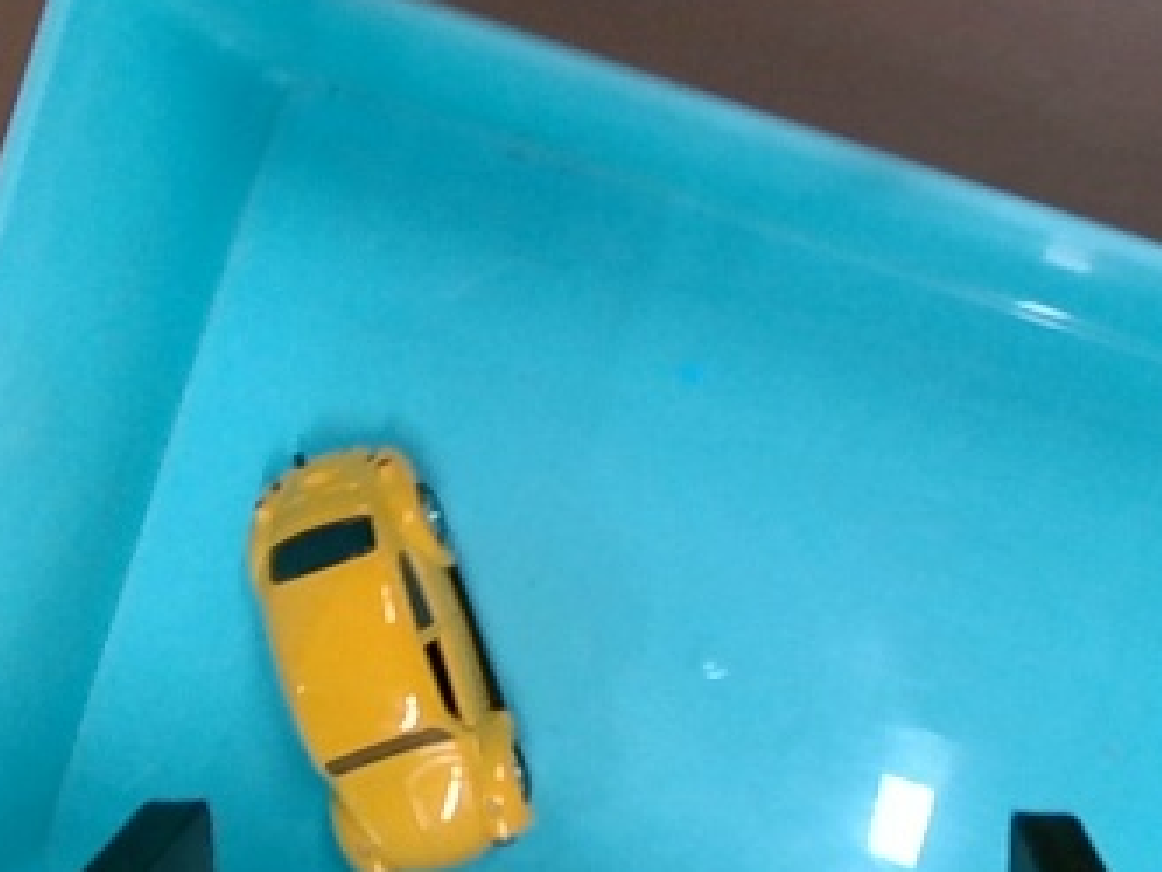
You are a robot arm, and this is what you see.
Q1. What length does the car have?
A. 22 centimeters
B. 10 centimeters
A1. B

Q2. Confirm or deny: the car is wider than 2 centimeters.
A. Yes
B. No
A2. A

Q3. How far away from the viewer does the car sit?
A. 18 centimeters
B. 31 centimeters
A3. B

